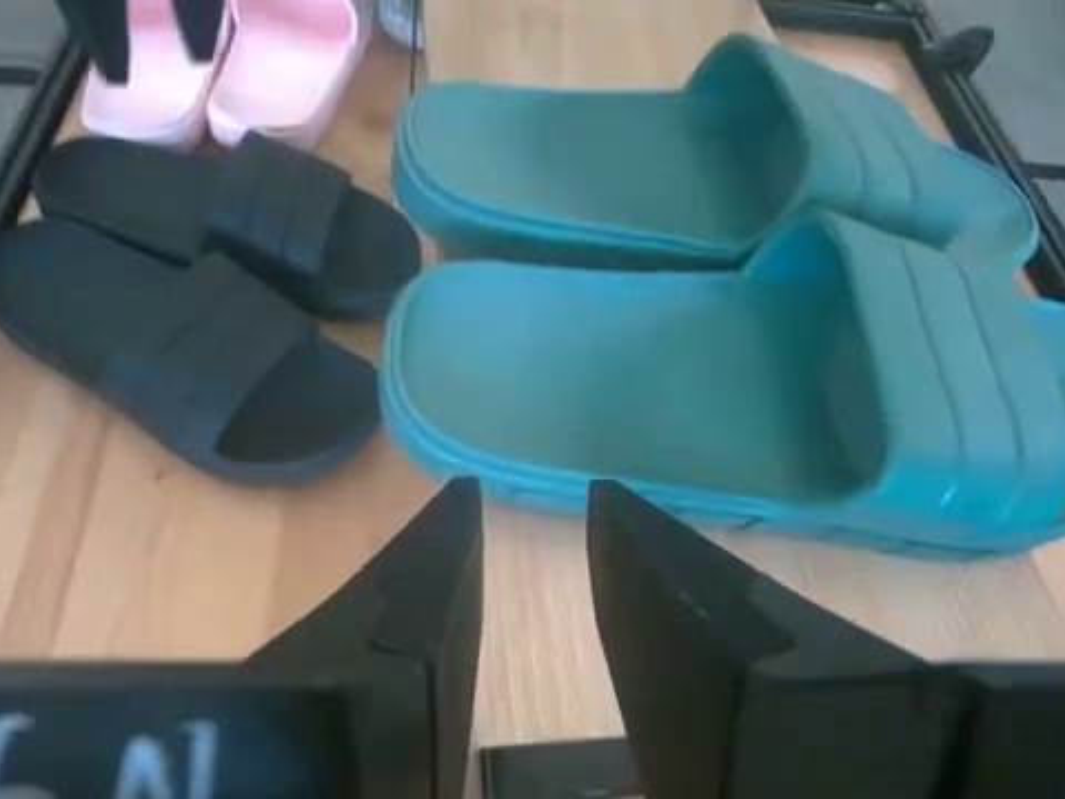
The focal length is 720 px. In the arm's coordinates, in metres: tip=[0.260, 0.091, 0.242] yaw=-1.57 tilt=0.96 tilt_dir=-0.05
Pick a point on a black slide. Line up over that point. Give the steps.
Black slide: at (196, 351)
Where the gripper would land: (455, 764)
Gap right in the image ~ -0.134 m
Gap up in the image ~ 0.171 m
Image right, in the arm's axes = (cos(yaw), sin(yaw)) = (cos(-1.57), sin(-1.57)) = (0.001, -1.000)
Image up, in the arm's axes = (-sin(yaw), cos(yaw)) = (1.000, 0.001)
Move = gap right * image right + gap up * image up = -0.134 * (0.001, -1.000) + 0.171 * (1.000, 0.001) = (0.171, 0.134) m
New position = tip + move = (0.260, 0.091) + (0.171, 0.134) = (0.431, 0.225) m
Length of the move = sqrt(0.171**2 + 0.134**2) = 0.217 m
Lined up already (within 0.02 m)? 0.217 >= 0.02, so no
